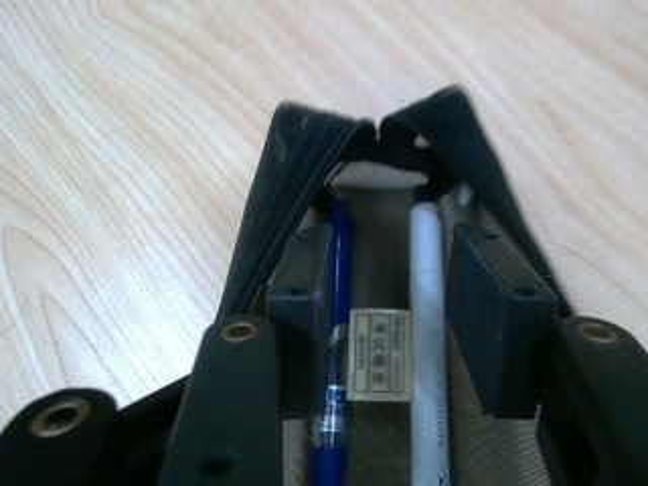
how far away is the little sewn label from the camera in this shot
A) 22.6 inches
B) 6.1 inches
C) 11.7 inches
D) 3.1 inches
B

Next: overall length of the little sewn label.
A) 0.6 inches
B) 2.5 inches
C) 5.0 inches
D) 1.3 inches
D

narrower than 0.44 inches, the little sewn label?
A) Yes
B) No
B

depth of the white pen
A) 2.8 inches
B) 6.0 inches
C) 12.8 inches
B

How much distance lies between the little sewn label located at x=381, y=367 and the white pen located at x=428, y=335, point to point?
0.8 inches

